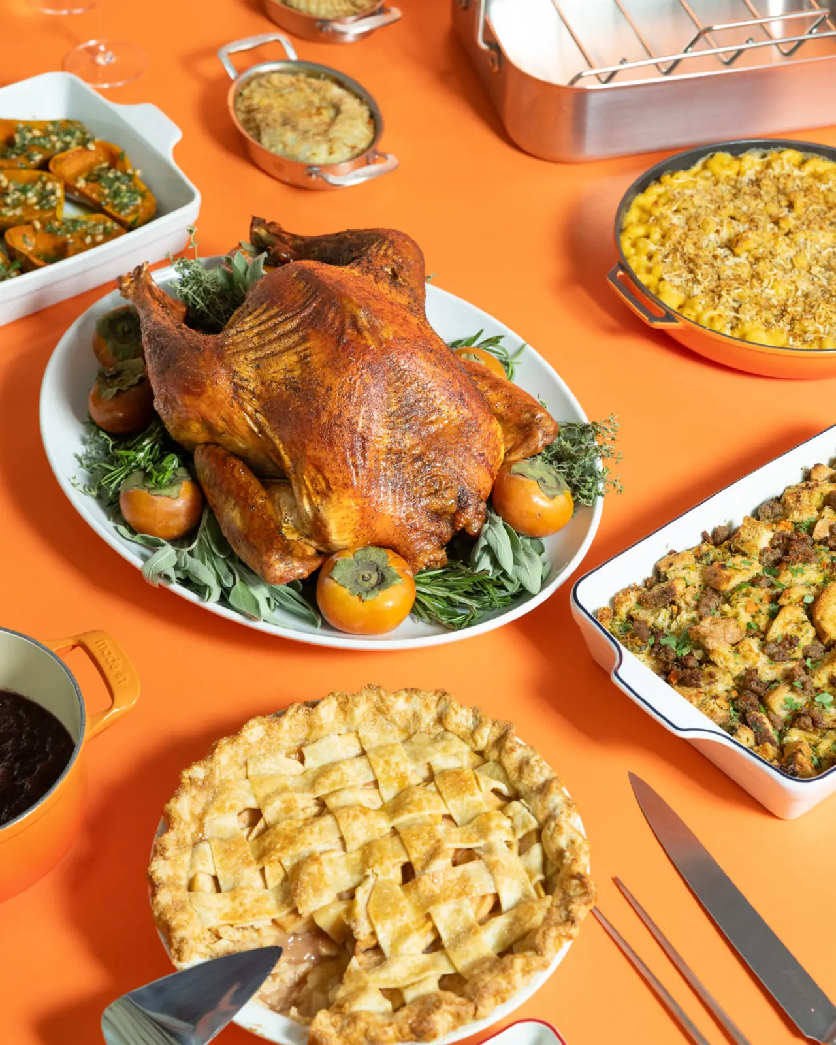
Prompt: What's the depth to the spot at 554,743?
(1) 64 cm (2) 165 cm (3) 103 cm
Response: (3)

Prompt: Compute the norm of the vector from the roasted squash slice seen at 106,182 to the small stainless steel pan seen at 295,166.
(1) 61 cm (2) 16 cm (3) 25 cm (4) 39 cm
Response: (2)

Prompt: Give me the depth of the roasted whole turkey seen at 332,405.
(1) 102 cm (2) 143 cm (3) 72 cm (4) 202 cm
Response: (1)

Prompt: Who's farther from the camera here, the small stainless steel pan seen at 295,166 or the spot at 457,455?
(1) the spot at 457,455 (2) the small stainless steel pan seen at 295,166
Response: (2)

Prompt: Distance of the roasted whole turkey seen at 332,405 relative to the spot at 457,455?
(1) 9 cm (2) 4 cm
Response: (1)

